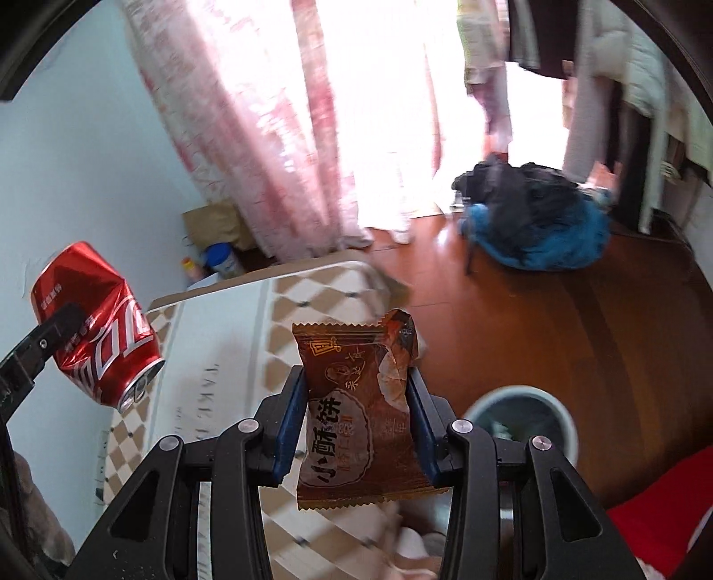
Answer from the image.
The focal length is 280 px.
the point at [211, 382] distance from lens:
39.3 cm
the point at [344, 282] distance from lens:
45.5 cm
the point at [136, 184] distance from lens:
76.1 cm
the point at [314, 242] distance from lens:
107.4 cm
